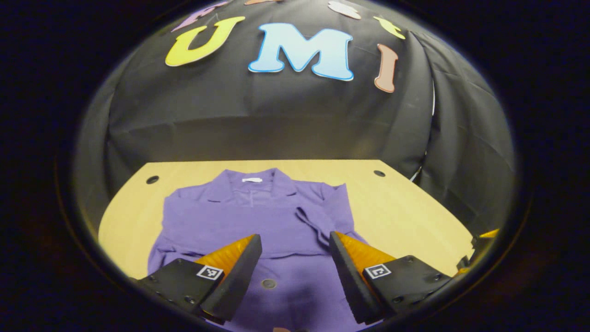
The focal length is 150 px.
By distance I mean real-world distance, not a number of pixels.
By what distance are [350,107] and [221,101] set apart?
0.49 metres

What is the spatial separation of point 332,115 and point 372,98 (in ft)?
0.69

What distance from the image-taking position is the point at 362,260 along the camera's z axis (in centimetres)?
8.1

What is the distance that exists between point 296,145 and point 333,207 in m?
0.33

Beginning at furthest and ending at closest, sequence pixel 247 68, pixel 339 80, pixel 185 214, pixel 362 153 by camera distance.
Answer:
pixel 362 153, pixel 339 80, pixel 247 68, pixel 185 214

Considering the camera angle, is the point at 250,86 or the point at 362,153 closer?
the point at 250,86

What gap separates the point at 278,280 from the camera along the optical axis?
16.2 centimetres

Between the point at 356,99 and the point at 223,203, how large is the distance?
0.62 meters

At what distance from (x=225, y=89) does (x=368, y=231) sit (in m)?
0.64

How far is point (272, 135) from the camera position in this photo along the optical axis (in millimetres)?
530

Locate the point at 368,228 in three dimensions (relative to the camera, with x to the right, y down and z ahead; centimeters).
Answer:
(16.8, 15.2, 27.9)

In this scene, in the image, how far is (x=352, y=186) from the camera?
1.450 feet

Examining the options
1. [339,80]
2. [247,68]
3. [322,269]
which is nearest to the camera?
[322,269]

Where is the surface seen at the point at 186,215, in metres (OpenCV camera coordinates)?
(-0.232, 0.111, 0.238)

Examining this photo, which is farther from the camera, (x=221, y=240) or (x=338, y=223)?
(x=338, y=223)

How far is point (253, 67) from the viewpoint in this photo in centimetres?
37.9

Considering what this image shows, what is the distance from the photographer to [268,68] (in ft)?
1.28

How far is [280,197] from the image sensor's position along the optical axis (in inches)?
14.26

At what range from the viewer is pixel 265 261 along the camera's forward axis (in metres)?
0.19

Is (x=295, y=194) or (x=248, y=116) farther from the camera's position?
(x=248, y=116)

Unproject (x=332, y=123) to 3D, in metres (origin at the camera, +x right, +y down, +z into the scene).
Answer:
(0.148, -0.204, 0.542)

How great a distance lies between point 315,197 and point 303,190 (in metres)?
0.04

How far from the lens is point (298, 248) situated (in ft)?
0.69
